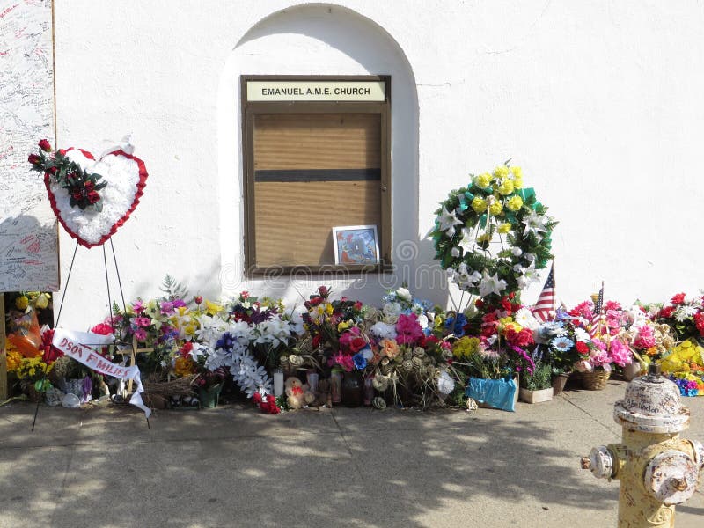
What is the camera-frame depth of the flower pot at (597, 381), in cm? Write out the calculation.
Edge pixels: (581, 380), (608, 380)
Actual span parallel to the image plane ≈ 23.6 cm
Span in pixels = 608 − 581 = 27 px
Focal length ≈ 830 px
Depth = focal length × actual span / span in pixels = 830 × 23.6 / 27 = 725.5 cm
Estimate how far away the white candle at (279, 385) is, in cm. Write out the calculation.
Edge pixels: (278, 370), (278, 397)
Actual span parallel to the image plane ≈ 21.3 cm
Span in pixels = 397 − 370 = 27 px
Depth = focal length × actual span / span in pixels = 830 × 21.3 / 27 = 654.8 cm
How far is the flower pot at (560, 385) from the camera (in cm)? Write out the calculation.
Edge pixels: (563, 373), (554, 395)
Actual span parallel to the image plane ≈ 20.1 cm
Span in pixels = √((563 − 554)² + (395 − 373)²) = 24 px
Depth = focal length × actual span / span in pixels = 830 × 20.1 / 24 = 695.1 cm
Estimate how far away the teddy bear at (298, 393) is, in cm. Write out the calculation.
Edge pixels: (295, 376), (295, 409)
Actual span parallel to the image plane ≈ 26.3 cm
Span in pixels = 409 − 376 = 33 px
Depth = focal length × actual span / span in pixels = 830 × 26.3 / 33 = 661.5 cm
